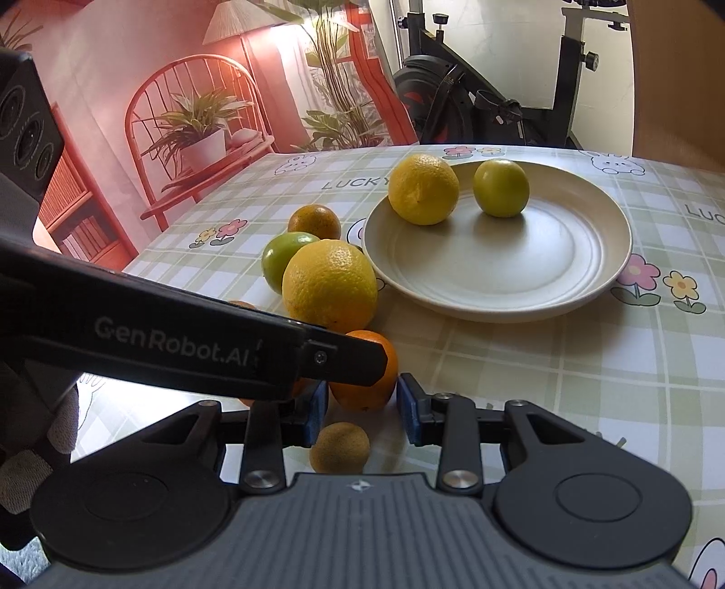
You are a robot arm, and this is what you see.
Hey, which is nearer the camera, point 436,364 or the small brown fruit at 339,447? the small brown fruit at 339,447
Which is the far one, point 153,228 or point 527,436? point 153,228
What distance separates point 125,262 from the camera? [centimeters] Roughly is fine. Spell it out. seventy-six centimetres
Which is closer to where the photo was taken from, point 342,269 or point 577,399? point 577,399
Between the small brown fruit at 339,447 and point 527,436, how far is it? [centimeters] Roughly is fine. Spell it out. seven centimetres
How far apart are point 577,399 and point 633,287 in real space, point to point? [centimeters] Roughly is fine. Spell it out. nine centimetres
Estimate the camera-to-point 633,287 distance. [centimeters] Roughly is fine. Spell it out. sixteen centimetres
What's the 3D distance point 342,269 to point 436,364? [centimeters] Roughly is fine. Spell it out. seven centimetres
